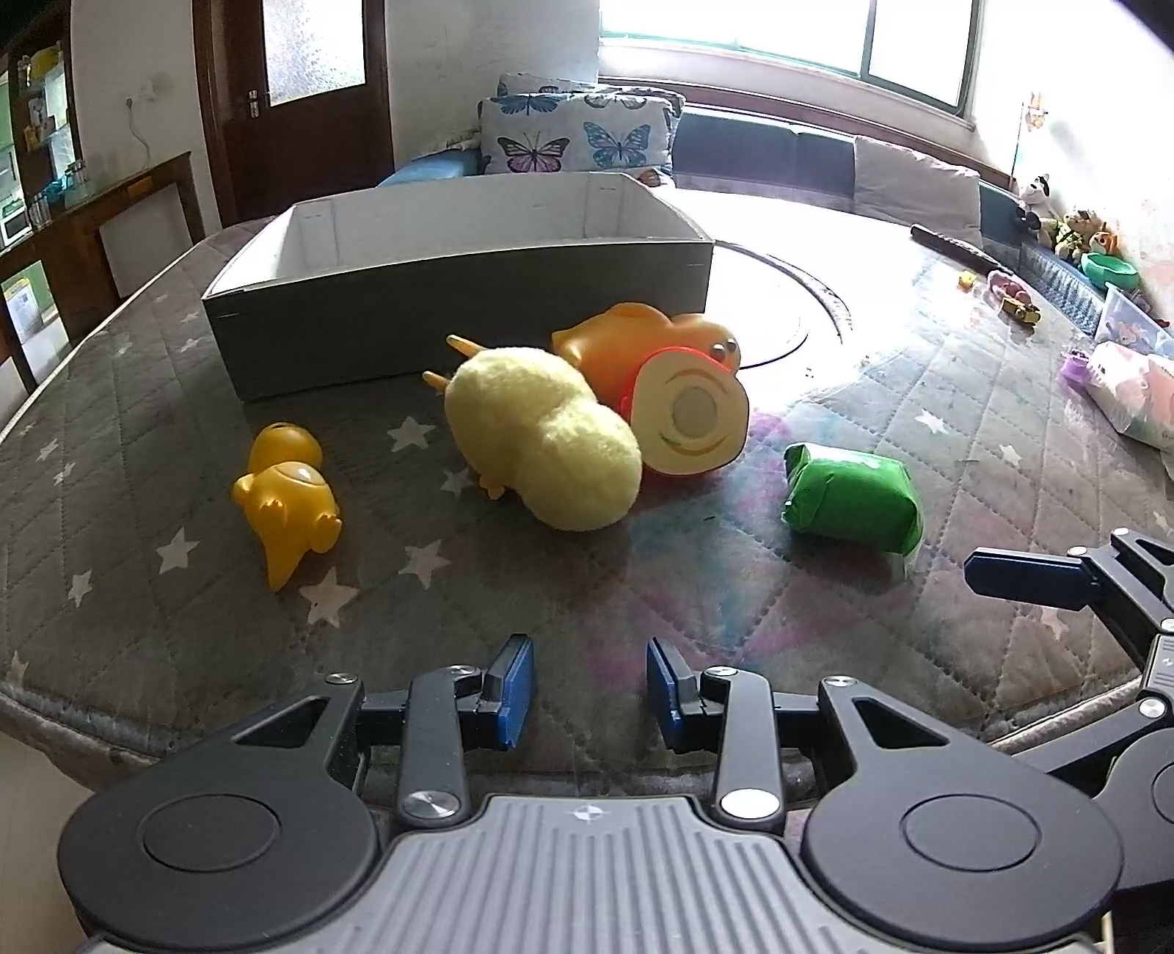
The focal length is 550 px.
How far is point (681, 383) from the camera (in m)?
0.219
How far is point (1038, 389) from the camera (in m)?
0.329
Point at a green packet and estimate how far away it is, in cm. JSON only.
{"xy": [845, 494], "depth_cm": 20.0}
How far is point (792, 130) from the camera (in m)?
1.520
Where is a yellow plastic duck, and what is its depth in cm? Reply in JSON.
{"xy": [283, 494], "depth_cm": 17.6}
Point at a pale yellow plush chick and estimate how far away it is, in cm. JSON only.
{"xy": [527, 422], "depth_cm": 18.9}
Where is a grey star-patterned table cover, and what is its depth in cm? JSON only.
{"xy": [144, 630], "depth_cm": 17.1}
